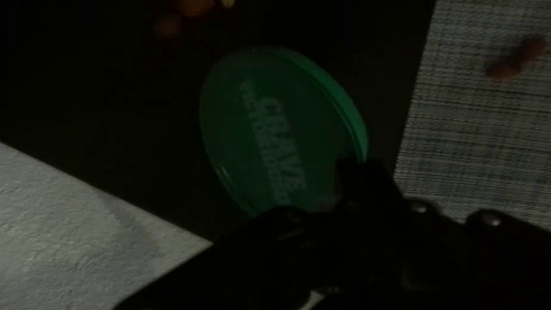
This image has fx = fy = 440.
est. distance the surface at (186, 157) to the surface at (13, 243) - 12cm.
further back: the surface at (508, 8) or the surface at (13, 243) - The surface at (13, 243).
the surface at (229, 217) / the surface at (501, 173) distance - 19cm.
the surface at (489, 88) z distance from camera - 26cm.
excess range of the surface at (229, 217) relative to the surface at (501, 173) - 5cm.
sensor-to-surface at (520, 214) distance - 30cm.
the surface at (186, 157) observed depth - 31cm.
